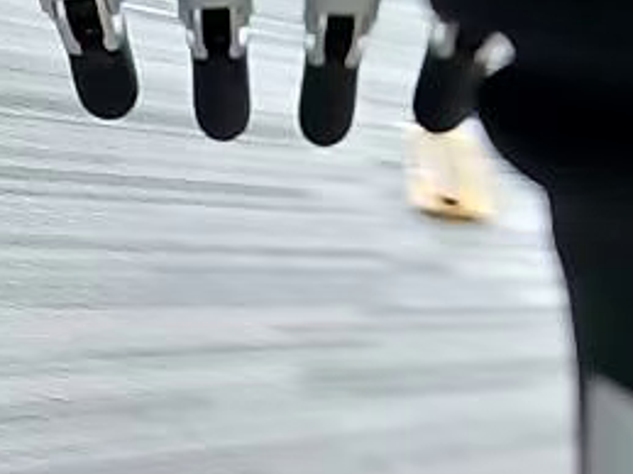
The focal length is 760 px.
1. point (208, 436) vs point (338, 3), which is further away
I think point (208, 436).
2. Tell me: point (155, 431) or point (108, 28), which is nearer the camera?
Point (108, 28), it seems.
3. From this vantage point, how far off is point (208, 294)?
The depth is 0.699 metres.
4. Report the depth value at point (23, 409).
About 0.605 metres.
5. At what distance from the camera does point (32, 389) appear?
Approximately 0.610 metres.
